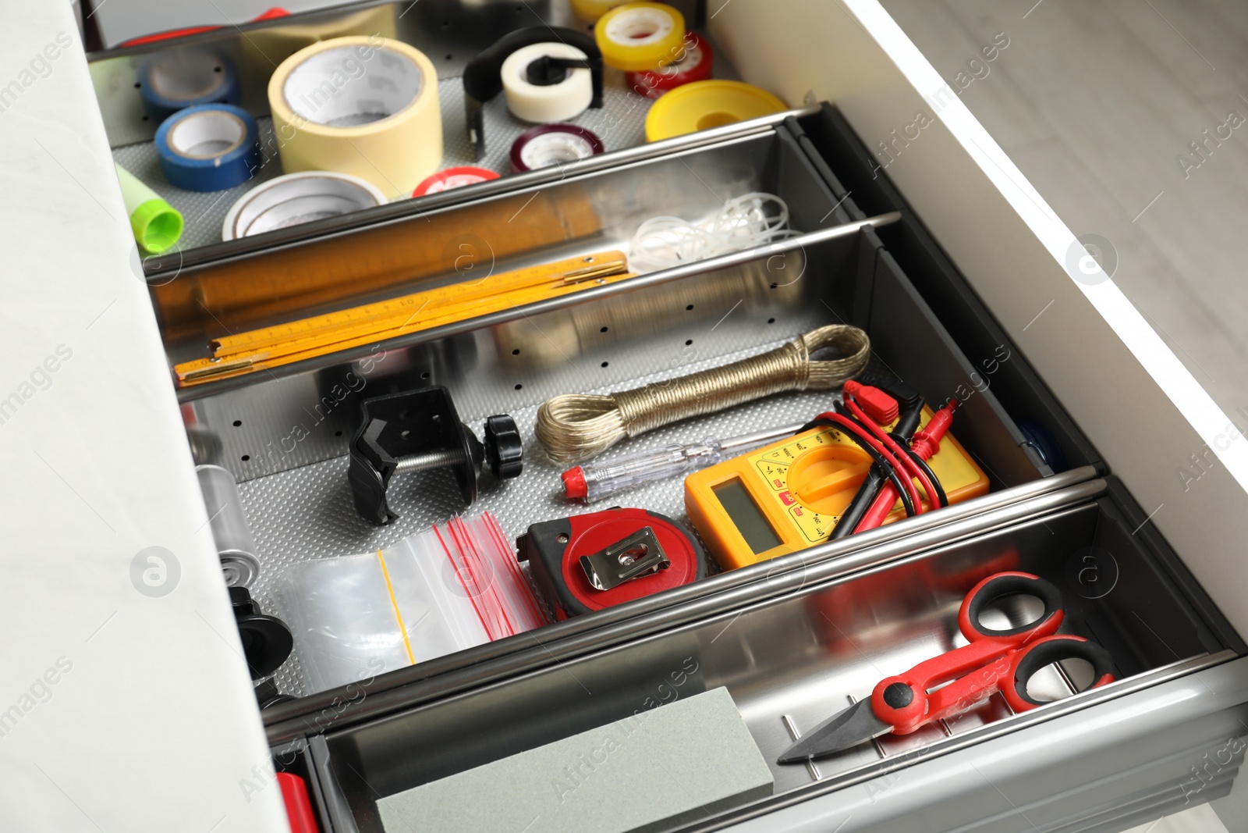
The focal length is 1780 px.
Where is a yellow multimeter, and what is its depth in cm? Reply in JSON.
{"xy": [800, 493], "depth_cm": 75.7}
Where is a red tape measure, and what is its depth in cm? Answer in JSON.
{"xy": [608, 558], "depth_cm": 72.1}
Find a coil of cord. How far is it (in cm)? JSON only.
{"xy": [696, 393], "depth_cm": 79.7}
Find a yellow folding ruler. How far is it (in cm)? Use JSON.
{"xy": [398, 315], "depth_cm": 82.7}
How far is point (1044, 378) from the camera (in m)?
0.75
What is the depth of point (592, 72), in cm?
94.3
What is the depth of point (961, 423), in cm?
78.1
